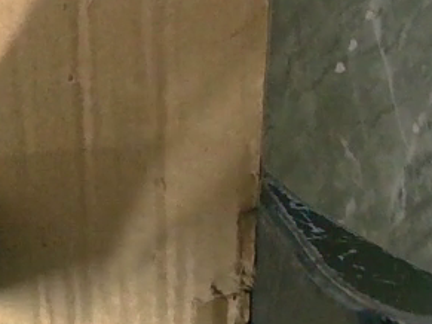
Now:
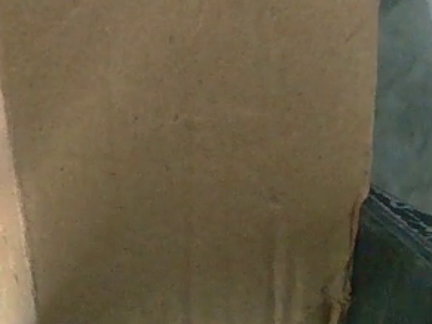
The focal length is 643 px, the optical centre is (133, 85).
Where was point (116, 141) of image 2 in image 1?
moved
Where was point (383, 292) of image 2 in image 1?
on the gripper
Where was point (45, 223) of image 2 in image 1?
moved
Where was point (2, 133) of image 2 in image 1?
moved
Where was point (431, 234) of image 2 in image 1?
on the gripper
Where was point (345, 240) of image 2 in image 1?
on the gripper
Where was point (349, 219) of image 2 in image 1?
on the gripper
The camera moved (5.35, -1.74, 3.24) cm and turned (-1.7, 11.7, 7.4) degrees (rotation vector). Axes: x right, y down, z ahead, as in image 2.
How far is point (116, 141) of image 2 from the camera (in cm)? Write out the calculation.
In image 1: it moved, so can't triangulate
Estimated depth ~ 9.7 cm
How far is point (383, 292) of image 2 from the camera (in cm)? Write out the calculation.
In image 1: it moves with the camera, so can't triangulate
Estimated depth ~ 10.1 cm
